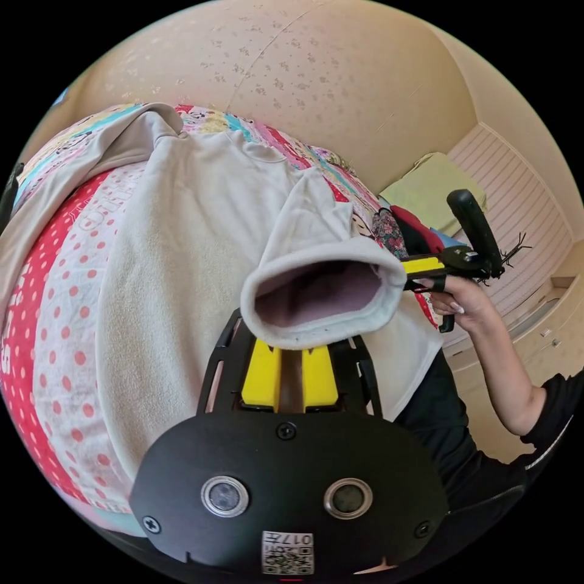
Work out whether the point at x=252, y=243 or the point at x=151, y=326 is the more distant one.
The point at x=252, y=243.
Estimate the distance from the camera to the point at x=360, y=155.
Approx. 135.6 centimetres.
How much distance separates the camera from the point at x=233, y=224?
Approx. 18.0 centimetres.
